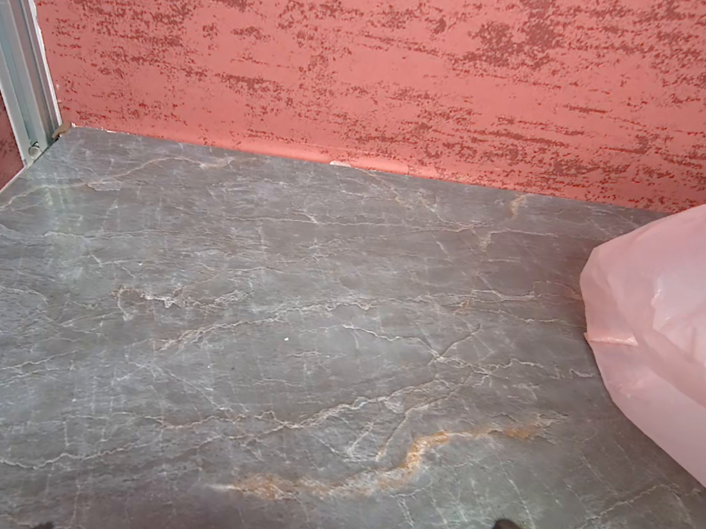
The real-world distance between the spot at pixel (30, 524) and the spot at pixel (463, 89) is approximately 43 cm.
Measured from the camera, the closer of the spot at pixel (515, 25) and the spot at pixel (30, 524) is the spot at pixel (30, 524).
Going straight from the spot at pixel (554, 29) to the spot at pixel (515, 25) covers 3 cm.
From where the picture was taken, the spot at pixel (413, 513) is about 20 cm away.
